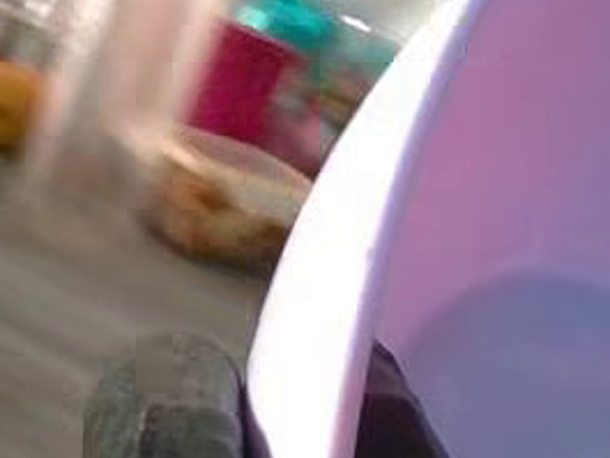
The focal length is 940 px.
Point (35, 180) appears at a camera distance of 58.8 centimetres.
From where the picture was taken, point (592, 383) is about 14.7 centimetres away.
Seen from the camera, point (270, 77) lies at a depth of 83.5 centimetres.
